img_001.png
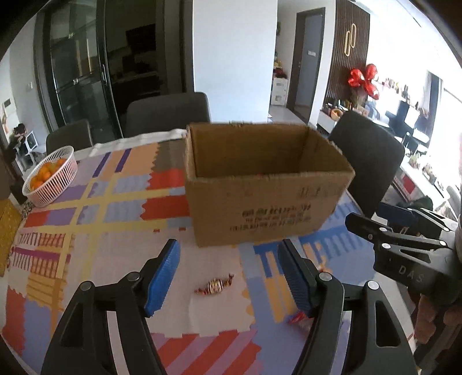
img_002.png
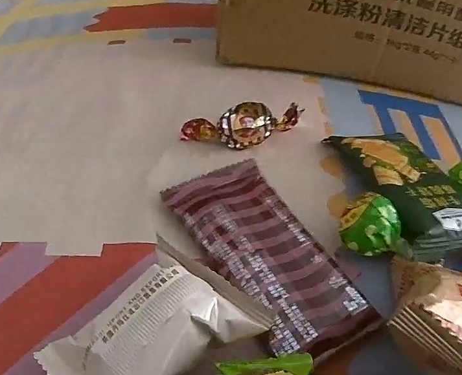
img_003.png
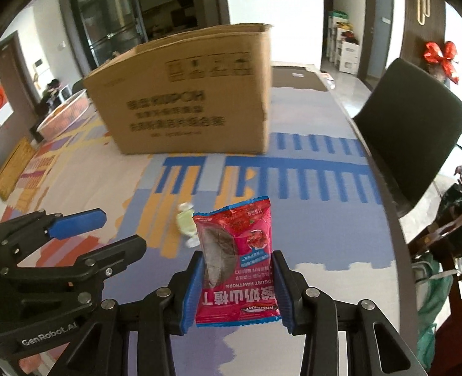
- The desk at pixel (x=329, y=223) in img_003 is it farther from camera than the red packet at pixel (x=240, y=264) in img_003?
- Yes.
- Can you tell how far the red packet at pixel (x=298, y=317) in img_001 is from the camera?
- It's about 19.6 centimeters away.
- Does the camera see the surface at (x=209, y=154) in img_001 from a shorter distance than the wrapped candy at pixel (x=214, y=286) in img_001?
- No.
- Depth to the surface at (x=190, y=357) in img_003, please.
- Roughly 11.0 centimeters from the viewpoint.
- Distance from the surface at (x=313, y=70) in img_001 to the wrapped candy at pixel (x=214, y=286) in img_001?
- Roughly 359.2 centimeters.
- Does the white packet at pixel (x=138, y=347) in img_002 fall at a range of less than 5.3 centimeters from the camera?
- No.
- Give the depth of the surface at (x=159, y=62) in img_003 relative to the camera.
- 15.4 centimeters, roughly.
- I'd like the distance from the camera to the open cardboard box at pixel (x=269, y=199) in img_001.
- The camera is 21.4 centimeters from the open cardboard box at pixel (x=269, y=199) in img_001.
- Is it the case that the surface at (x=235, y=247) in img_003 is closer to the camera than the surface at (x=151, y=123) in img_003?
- Yes.
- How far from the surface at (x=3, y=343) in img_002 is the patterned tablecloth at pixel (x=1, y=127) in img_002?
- ~14.3 centimeters
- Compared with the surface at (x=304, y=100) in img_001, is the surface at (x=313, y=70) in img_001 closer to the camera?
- Yes.
